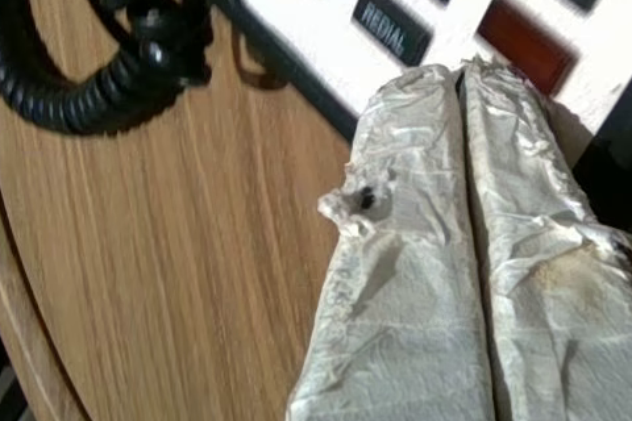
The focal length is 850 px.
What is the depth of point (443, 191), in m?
0.096
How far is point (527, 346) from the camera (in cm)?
8.0
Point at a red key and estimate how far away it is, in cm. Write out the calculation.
Location: (527, 41)
Edges: (487, 10), (564, 78)
Span in the image = sqrt((564 - 487)^2 + (78 - 10)^2) = 103 px
Real span: about 1.5 cm
Depth = focal length * real span / span in the image = 850 * 1.5 / 103 = 12.4 cm
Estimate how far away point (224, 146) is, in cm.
21.8
